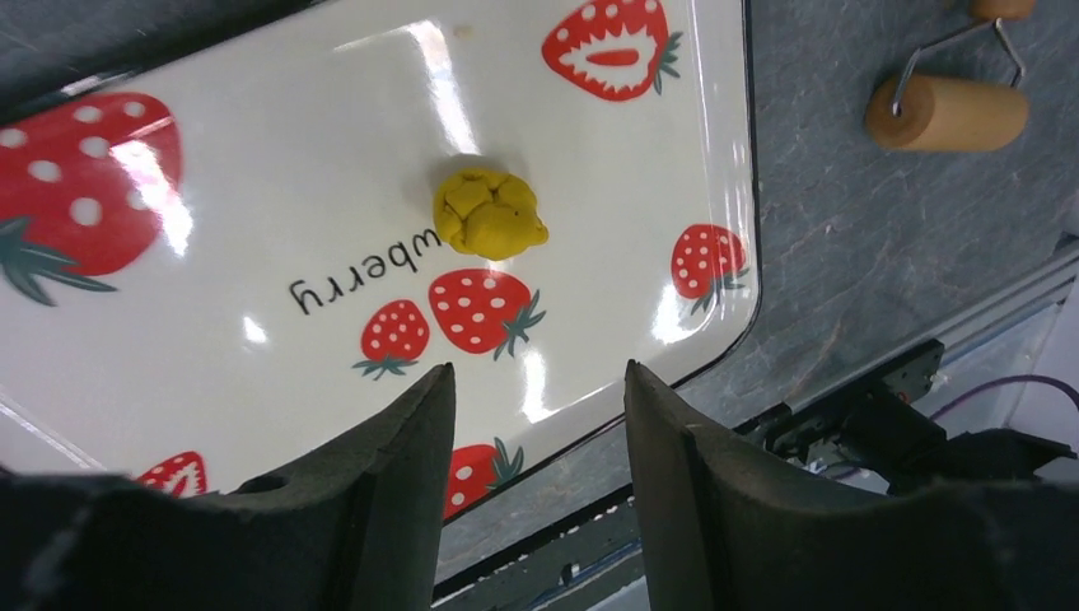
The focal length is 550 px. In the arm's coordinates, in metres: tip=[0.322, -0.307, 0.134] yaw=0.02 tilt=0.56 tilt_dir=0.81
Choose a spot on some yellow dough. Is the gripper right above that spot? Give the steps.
Yellow dough: at (489, 223)
Going straight down, the gripper lands at: (450, 254)
Offset right in the image ~ 0.013 m
Offset up in the image ~ 0.014 m
Image right, in the arm's axes = (cos(yaw), sin(yaw)) = (cos(0.02), sin(0.02)) = (1.000, 0.020)
Image up, in the arm's axes = (-sin(yaw), cos(yaw)) = (-0.020, 1.000)
Move = offset right * image right + offset up * image up = 0.013 * (1.000, 0.020) + 0.014 * (-0.020, 1.000) = (0.013, 0.014) m
Target = tip + move = (0.322, -0.307) + (0.013, 0.014) = (0.335, -0.293) m
Distance to move = sqrt(0.013**2 + 0.014**2) = 0.019 m
Lined up (within 0.02 m)? 0.019 < 0.02, so yes
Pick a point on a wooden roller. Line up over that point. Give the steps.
Wooden roller: at (961, 115)
Going straight down, the gripper lands at: (450, 254)
Offset right in the image ~ 0.294 m
Offset up in the image ~ 0.037 m
Image right, in the arm's axes = (cos(yaw), sin(yaw)) = (cos(0.02), sin(0.02)) = (1.000, 0.020)
Image up, in the arm's axes = (-sin(yaw), cos(yaw)) = (-0.020, 1.000)
Move = offset right * image right + offset up * image up = 0.294 * (1.000, 0.020) + 0.037 * (-0.020, 1.000) = (0.293, 0.043) m
Target = tip + move = (0.322, -0.307) + (0.293, 0.043) = (0.615, -0.264) m
Distance to move = sqrt(0.293**2 + 0.043**2) = 0.296 m
Lined up to begin with (within 0.02 m)? 0.296 >= 0.02, so no
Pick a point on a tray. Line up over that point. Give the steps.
Tray: at (237, 292)
Going straight down, the gripper lands at: (450, 254)
Offset right in the image ~ -0.082 m
Offset up in the image ~ -0.012 m
Image right, in the arm's axes = (cos(yaw), sin(yaw)) = (cos(0.02), sin(0.02)) = (1.000, 0.020)
Image up, in the arm's axes = (-sin(yaw), cos(yaw)) = (-0.020, 1.000)
Move = offset right * image right + offset up * image up = -0.082 * (1.000, 0.020) + (-0.012) * (-0.020, 1.000) = (-0.082, -0.014) m
Target = tip + move = (0.322, -0.307) + (-0.082, -0.014) = (0.240, -0.321) m
Distance to move = sqrt((-0.082)**2 + (-0.014)**2) = 0.083 m
Lined up to begin with (within 0.02 m)? 0.083 >= 0.02, so no
